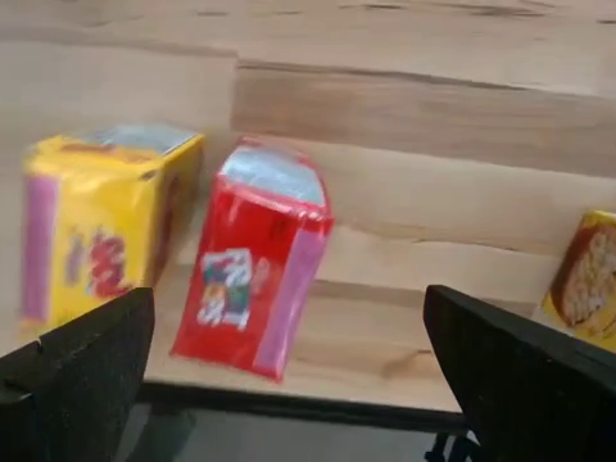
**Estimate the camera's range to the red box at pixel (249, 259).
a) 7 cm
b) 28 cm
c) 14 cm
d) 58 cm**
c

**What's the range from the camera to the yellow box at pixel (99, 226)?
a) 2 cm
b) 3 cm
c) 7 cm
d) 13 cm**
d

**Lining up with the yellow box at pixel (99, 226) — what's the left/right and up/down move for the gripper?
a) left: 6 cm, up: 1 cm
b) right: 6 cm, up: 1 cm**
a

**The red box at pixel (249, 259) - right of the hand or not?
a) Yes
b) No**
b

